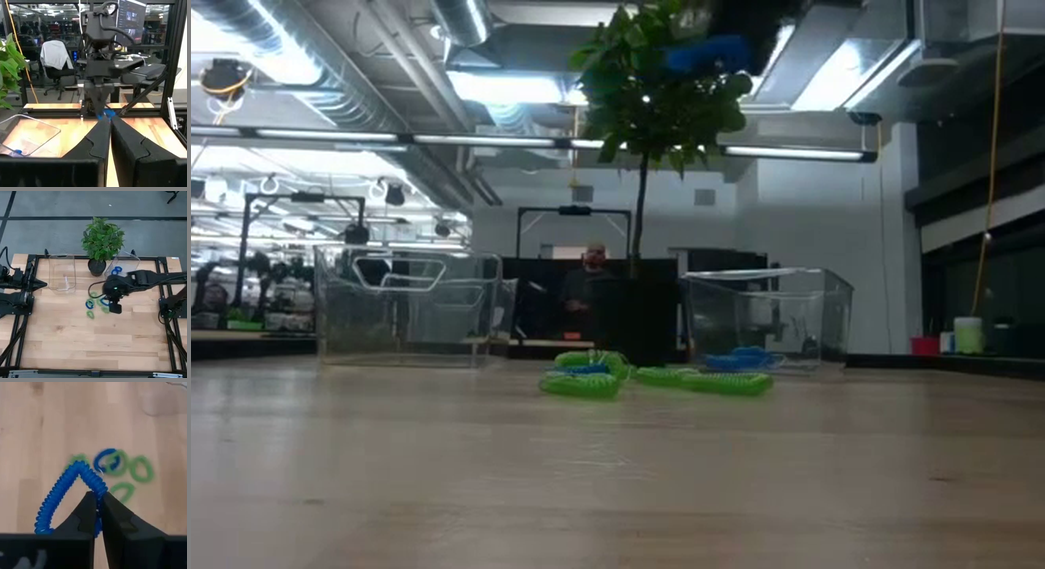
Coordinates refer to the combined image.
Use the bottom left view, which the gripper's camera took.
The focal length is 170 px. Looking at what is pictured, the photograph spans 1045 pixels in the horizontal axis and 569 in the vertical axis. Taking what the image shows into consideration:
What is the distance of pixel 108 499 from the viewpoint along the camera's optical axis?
0.303 feet

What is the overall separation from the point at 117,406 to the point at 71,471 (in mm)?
320

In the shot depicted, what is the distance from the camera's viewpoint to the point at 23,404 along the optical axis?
1.236ft

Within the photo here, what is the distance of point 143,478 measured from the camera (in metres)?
0.346

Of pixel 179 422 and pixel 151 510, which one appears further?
pixel 179 422

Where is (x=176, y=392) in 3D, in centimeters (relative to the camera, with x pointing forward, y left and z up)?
(39.0, -18.5, 18.7)

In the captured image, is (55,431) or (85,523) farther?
(55,431)

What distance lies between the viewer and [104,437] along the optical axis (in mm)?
364

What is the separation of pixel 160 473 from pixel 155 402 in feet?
0.535

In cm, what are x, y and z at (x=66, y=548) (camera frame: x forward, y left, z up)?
(3.4, 0.6, -1.5)

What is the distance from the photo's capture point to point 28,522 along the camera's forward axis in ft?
1.050

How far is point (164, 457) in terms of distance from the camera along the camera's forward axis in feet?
1.172

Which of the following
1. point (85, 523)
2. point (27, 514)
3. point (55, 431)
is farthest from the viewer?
point (55, 431)

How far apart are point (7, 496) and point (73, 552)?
343mm

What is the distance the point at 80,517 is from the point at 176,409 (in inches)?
15.59

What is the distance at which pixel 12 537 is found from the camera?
0.112ft

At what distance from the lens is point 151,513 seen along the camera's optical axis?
1.087 ft

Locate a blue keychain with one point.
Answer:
(63, 493)
